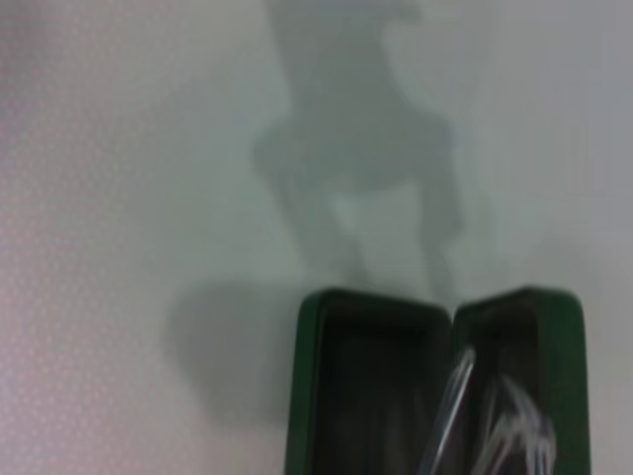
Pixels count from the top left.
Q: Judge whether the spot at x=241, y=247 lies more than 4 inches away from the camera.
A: yes
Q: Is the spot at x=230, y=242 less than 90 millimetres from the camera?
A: no
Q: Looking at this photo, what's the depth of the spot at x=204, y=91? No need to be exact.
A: Approximately 21 centimetres.
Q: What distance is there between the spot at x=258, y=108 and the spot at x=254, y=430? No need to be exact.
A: 11 centimetres or so.
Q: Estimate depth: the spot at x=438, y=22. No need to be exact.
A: Approximately 28 centimetres.
